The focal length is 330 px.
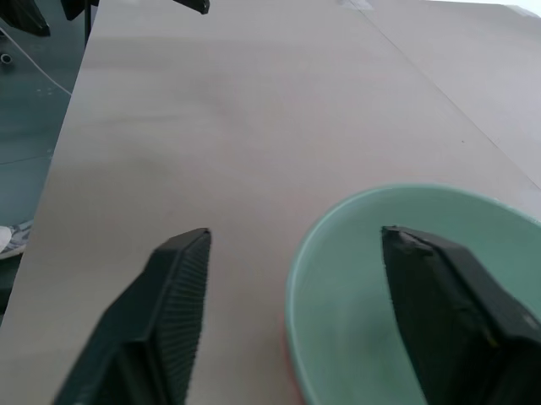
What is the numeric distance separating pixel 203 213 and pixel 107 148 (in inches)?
3.78

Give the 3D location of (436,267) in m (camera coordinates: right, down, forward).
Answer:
(0.037, 0.014, 0.072)

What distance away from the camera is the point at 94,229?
0.201 metres

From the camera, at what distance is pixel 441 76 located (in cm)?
40.4

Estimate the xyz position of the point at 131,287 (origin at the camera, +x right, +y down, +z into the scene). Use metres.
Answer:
(-0.027, 0.017, 0.067)

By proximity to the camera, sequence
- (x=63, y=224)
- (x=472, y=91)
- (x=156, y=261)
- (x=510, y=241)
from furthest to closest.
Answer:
1. (x=472, y=91)
2. (x=63, y=224)
3. (x=510, y=241)
4. (x=156, y=261)

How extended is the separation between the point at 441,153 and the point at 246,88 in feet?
0.627

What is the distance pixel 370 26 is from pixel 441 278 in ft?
1.668

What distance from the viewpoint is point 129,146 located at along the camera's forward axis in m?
0.251

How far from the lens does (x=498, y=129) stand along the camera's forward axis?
0.339 meters

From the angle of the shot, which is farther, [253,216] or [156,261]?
[253,216]

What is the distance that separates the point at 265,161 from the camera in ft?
0.843

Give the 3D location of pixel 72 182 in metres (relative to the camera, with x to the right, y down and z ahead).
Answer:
(-0.131, -0.013, 0.223)

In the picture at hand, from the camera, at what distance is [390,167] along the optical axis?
0.898 ft

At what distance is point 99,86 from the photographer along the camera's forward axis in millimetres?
299

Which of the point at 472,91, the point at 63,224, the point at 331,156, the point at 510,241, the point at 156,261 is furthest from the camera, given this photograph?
the point at 472,91

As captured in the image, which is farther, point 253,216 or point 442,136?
point 442,136

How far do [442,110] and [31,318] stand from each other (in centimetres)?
39.0

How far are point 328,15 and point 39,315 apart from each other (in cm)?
50.9

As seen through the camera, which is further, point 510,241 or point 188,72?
point 188,72

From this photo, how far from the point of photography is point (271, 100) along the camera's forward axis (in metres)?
0.314

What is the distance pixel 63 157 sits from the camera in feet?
0.779

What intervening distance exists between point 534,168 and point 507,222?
7.92 inches
